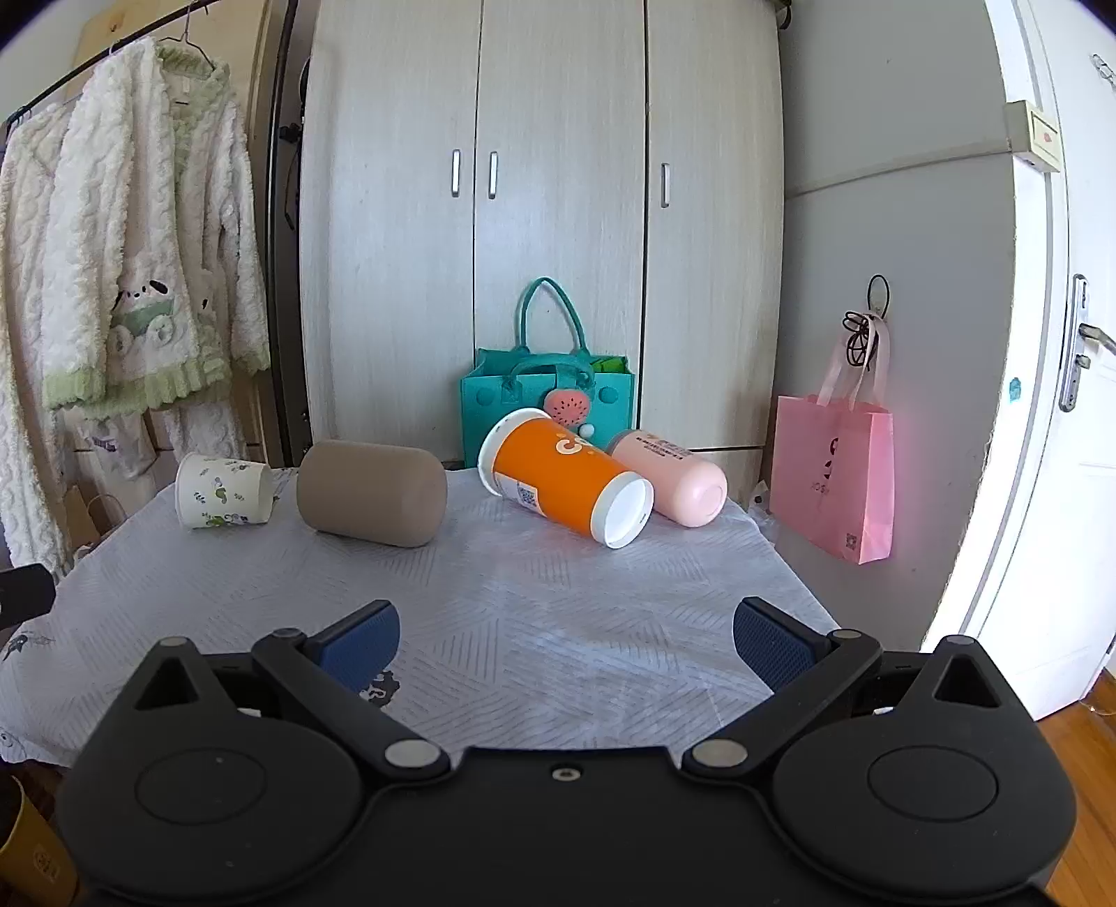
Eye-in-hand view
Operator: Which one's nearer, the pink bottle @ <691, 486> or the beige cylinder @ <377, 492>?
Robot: beige cylinder
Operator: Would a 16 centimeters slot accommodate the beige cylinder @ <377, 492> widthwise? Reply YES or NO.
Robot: YES
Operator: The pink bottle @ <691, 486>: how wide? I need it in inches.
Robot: 2.1
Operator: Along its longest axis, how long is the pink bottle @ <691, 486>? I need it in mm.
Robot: 112
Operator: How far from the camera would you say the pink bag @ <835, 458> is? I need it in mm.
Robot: 837
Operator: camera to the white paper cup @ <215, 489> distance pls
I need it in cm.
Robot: 35.9
